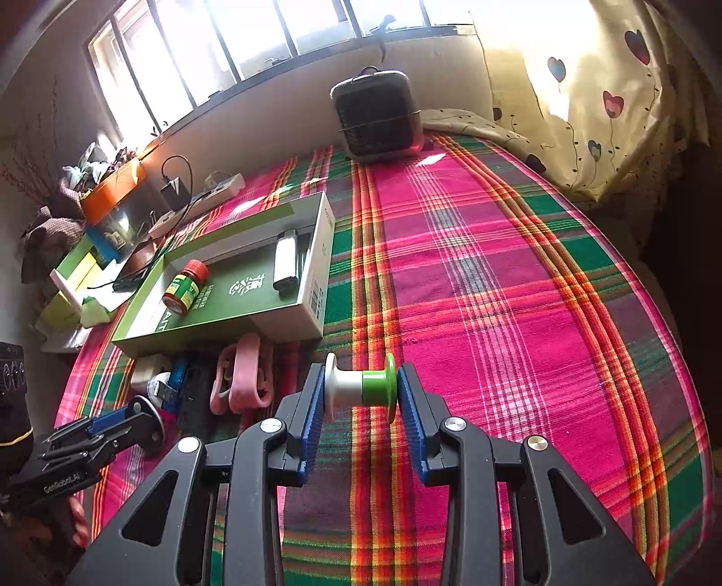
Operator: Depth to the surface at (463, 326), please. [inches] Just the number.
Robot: 6.2
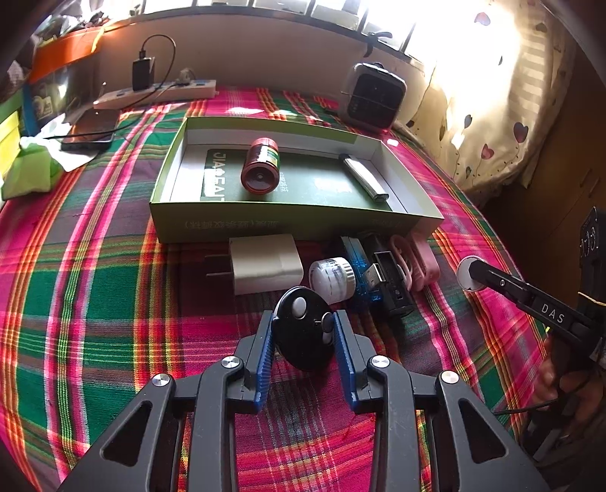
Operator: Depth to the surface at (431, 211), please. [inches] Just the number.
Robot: 8.1
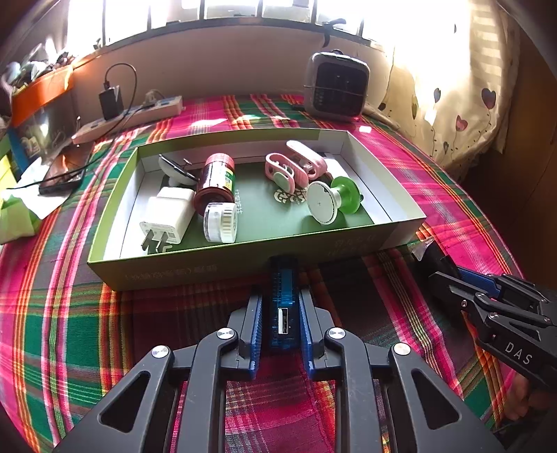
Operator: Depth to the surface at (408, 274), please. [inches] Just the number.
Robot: 5.9
